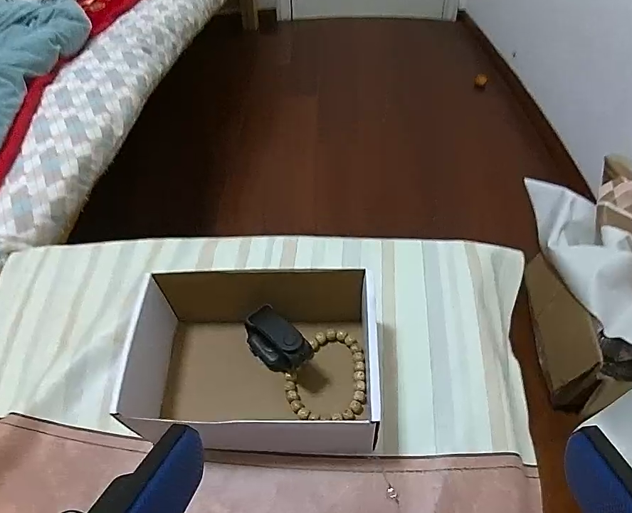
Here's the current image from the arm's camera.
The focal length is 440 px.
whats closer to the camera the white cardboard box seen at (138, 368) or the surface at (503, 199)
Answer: white cardboard box seen at (138, 368)
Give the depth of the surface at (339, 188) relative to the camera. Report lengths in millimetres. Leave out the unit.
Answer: 1161
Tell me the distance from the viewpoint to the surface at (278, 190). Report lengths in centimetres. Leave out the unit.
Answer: 117.1
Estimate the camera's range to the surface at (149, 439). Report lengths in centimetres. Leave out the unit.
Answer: 30.2
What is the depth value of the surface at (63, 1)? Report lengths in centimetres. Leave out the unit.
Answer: 78.6
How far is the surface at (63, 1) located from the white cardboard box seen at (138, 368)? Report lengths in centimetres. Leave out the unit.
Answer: 97.5
